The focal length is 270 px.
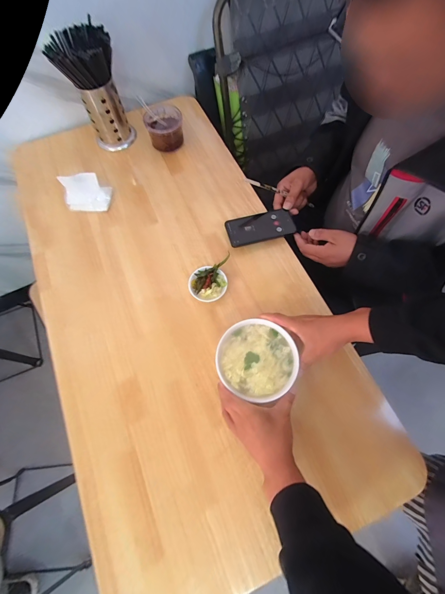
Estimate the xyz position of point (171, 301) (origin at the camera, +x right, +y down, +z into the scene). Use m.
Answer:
(-0.117, 0.010, 0.632)

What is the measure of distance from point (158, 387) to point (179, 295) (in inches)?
8.12

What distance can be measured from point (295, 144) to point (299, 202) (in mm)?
519

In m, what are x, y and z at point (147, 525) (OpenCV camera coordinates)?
(-0.130, 0.395, 0.474)

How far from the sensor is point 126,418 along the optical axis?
538mm

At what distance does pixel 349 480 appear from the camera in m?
0.489

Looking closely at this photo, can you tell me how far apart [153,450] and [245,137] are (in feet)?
3.375

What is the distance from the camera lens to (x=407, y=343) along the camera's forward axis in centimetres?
40.3

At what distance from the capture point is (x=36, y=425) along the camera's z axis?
1371 millimetres

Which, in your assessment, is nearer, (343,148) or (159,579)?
(159,579)

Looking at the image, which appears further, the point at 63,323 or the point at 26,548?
the point at 26,548

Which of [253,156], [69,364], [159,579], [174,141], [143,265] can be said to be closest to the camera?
[159,579]

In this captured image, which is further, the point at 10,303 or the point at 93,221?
the point at 10,303

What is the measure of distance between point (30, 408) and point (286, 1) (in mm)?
1942

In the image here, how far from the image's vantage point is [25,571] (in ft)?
3.355

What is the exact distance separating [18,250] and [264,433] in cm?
133.6

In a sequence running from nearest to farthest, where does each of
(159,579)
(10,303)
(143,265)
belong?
(159,579) < (143,265) < (10,303)

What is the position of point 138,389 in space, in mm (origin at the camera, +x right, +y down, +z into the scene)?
(-169, 185, 552)

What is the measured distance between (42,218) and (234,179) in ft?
1.714

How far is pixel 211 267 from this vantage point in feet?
2.097

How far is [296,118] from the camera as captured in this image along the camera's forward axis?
101.9cm

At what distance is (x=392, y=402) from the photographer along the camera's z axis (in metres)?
1.179

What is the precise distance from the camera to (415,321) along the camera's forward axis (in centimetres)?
38.8
